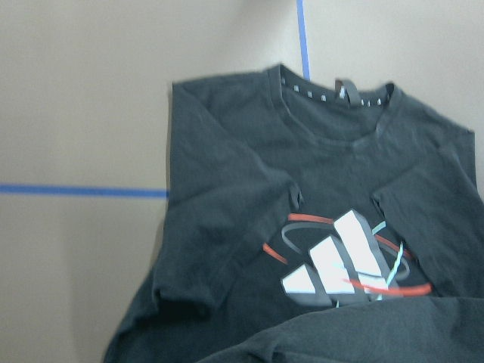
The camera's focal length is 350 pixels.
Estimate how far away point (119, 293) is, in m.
0.361
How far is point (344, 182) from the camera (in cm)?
46.6
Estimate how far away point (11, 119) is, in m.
0.376
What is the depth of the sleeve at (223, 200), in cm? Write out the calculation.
Physical size ~ 15.5 cm
Endpoints: (170, 195), (297, 209)
Size in the image = sqrt((297 - 170)**2 + (209 - 195)**2) = 128 px
Distance = focal length * physical size / size in the image = 350 * 15.5 / 128 = 42.4 cm
